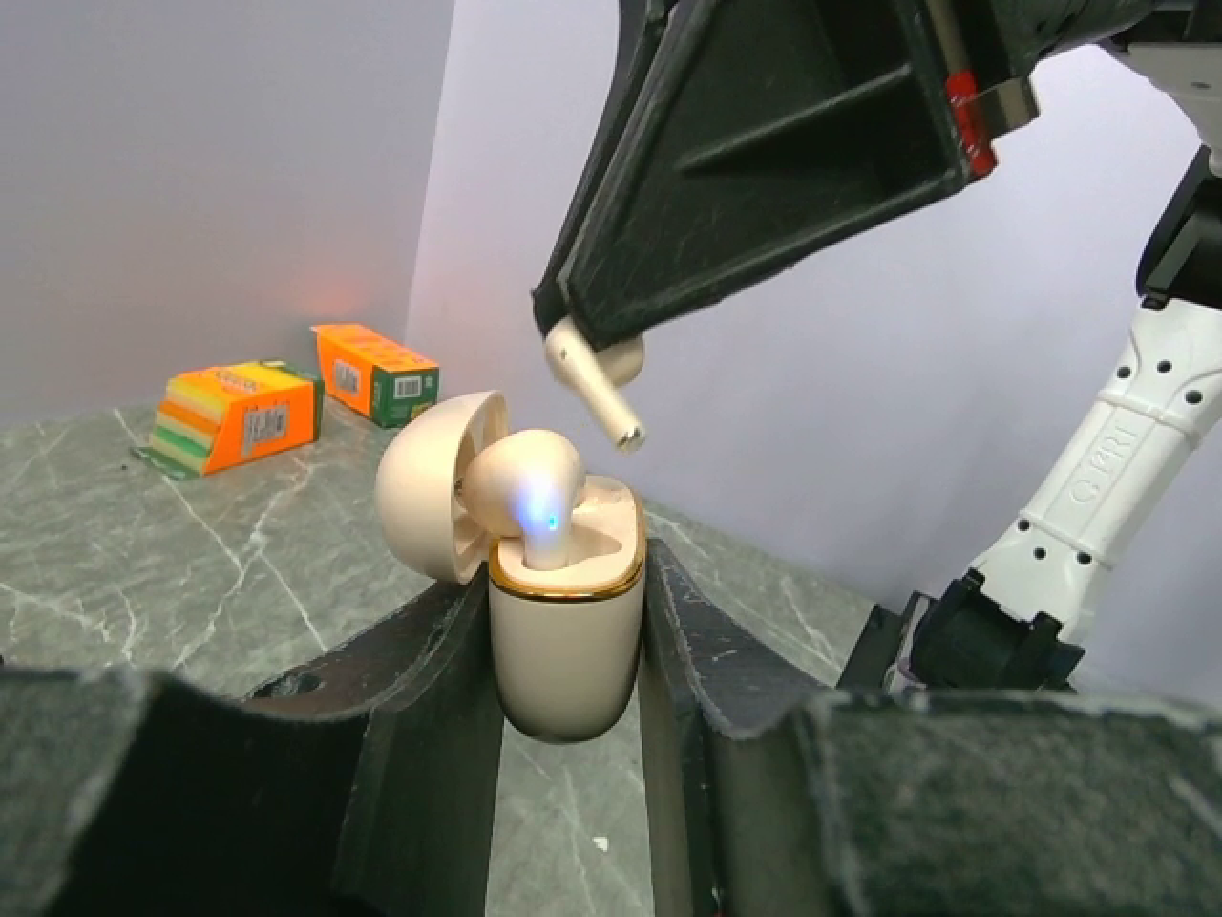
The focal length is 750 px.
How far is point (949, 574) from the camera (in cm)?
74.7
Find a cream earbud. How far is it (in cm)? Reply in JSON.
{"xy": [520, 488], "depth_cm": 10.2}
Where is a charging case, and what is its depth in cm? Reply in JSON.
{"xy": [566, 625], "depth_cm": 10.0}
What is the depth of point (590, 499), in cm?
11.6
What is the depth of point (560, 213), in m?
0.859
